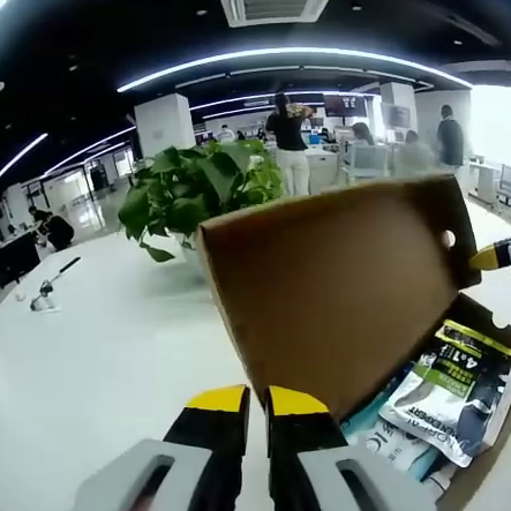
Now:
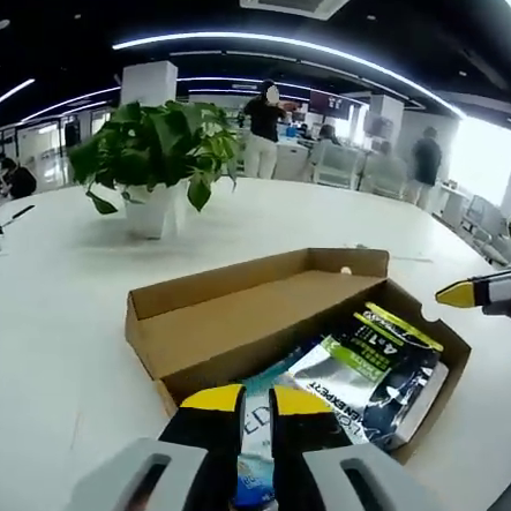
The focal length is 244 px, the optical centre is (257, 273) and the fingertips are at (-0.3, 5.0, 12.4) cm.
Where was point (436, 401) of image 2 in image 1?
out of view
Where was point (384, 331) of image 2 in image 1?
[464, 346]
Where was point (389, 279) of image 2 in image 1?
[461, 294]
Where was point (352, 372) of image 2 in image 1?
[443, 391]
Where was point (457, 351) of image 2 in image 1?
out of view
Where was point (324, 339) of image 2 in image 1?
[415, 365]
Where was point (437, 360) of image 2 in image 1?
out of view
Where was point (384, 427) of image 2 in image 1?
[473, 437]
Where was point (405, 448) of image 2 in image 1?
[490, 452]
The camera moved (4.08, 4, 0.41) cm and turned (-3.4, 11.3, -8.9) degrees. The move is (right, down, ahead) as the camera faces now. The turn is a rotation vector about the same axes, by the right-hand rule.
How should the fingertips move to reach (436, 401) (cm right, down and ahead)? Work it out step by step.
Match in image 1: out of view, so can't triangulate
Depth ≈ 16.9 cm
Right of the camera ≈ 17.9 cm
Down from the camera ≈ 12.9 cm
Offset = (right, down, depth) − fingertips = (17.9, 12.9, 16.9) − (-0.3, 5.0, 12.4) = (18.2, 7.9, 4.5) cm
Between the fingers? no
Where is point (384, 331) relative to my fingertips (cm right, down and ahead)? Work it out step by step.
Match in image 1: (464, 346)
Lens distortion: too large to triangulate
Depth ≈ 24.3 cm
Right of the camera ≈ 14.3 cm
Down from the camera ≈ 6.6 cm
Offset = (right, down, depth) − fingertips = (14.3, 6.6, 24.3) − (-0.3, 5.0, 12.4) = (14.6, 1.6, 11.9) cm
Between the fingers? no
